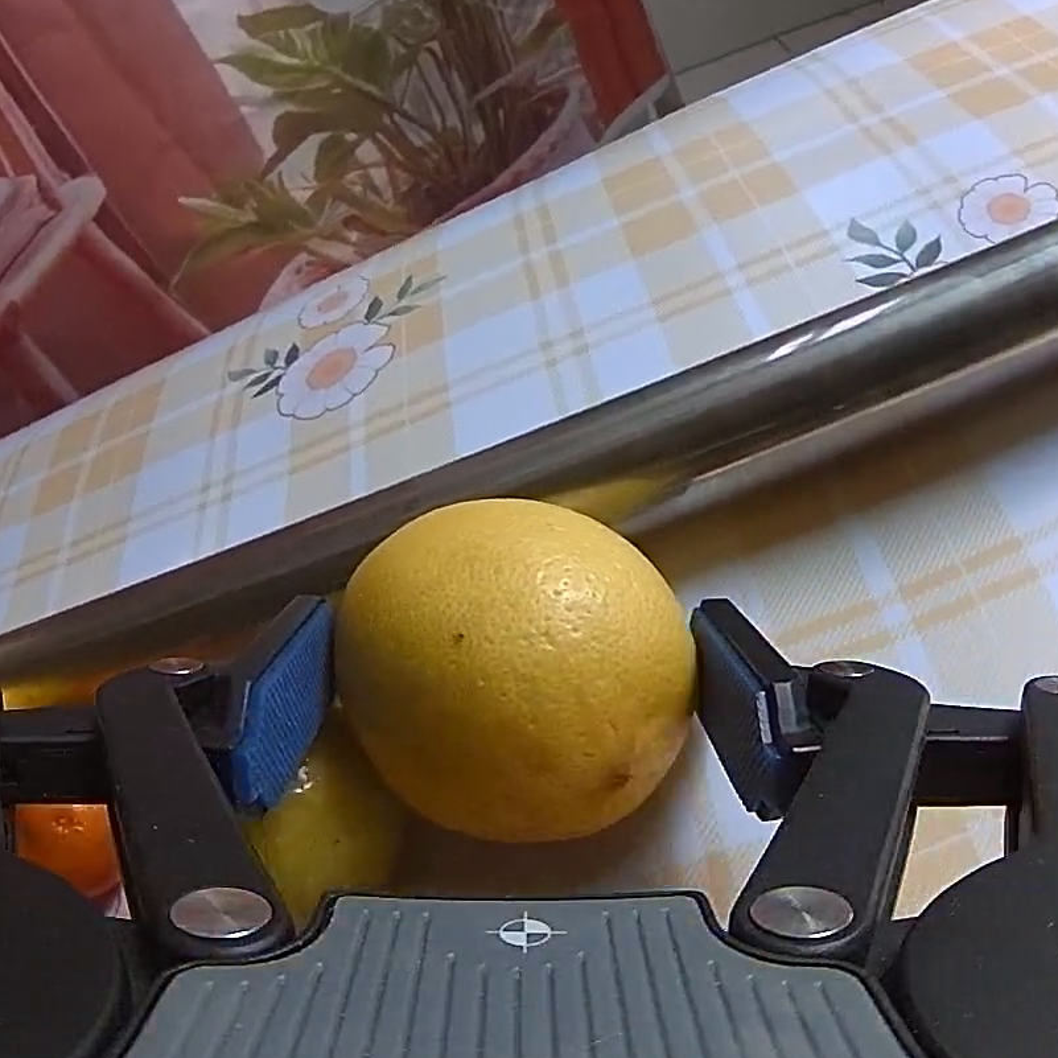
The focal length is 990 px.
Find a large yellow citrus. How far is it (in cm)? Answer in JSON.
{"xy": [518, 665], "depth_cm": 11.9}
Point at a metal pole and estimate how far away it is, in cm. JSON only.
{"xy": [1038, 300], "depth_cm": 17.0}
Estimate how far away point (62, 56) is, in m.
0.573
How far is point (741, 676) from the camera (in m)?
0.110
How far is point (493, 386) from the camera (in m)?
0.252
